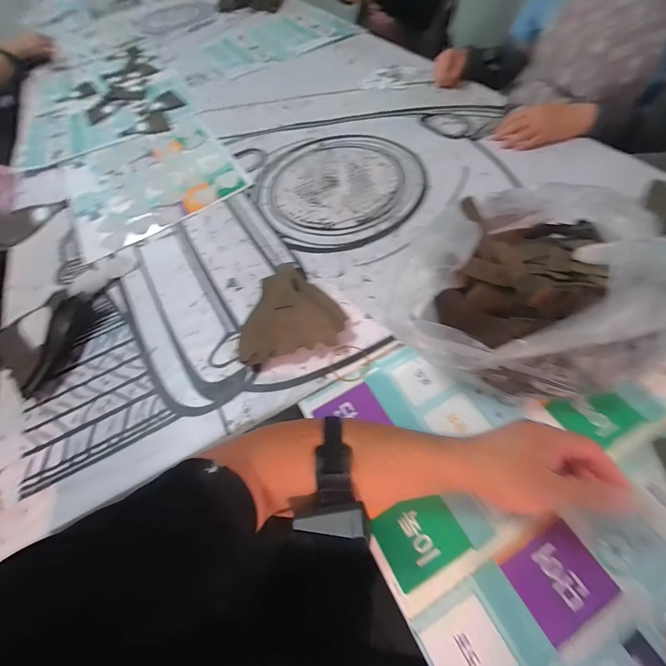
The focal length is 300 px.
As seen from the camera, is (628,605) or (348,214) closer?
(628,605)

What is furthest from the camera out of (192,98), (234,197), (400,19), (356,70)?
(400,19)

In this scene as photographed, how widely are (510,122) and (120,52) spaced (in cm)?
141.1

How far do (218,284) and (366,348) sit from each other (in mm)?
295

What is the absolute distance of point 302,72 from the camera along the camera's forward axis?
1.04 m

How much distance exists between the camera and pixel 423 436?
12.01 inches

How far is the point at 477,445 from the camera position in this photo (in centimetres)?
29.1

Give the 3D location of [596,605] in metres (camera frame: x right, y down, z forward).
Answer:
(0.253, 0.262, 0.288)

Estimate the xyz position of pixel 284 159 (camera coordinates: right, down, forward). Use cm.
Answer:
(-11.7, -41.7, 71.9)

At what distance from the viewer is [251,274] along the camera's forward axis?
54.6cm

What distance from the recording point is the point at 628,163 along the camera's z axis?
565 millimetres

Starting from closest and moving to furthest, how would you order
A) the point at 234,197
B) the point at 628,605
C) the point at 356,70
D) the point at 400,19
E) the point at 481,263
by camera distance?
the point at 628,605 < the point at 481,263 < the point at 234,197 < the point at 356,70 < the point at 400,19

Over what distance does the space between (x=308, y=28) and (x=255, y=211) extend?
3.409 feet

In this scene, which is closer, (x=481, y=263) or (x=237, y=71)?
(x=481, y=263)

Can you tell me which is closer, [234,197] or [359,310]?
[359,310]

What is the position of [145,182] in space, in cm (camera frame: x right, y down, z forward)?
(-45.0, -36.2, 72.1)

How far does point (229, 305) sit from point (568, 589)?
0.55 m

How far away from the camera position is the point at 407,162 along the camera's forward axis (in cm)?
65.7

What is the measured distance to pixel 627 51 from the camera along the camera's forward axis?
628 mm

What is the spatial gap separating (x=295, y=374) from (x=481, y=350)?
0.812 feet

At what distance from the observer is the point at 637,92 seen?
0.65 metres

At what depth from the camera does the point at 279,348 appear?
42.0cm

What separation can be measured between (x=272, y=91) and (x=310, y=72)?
0.510 feet
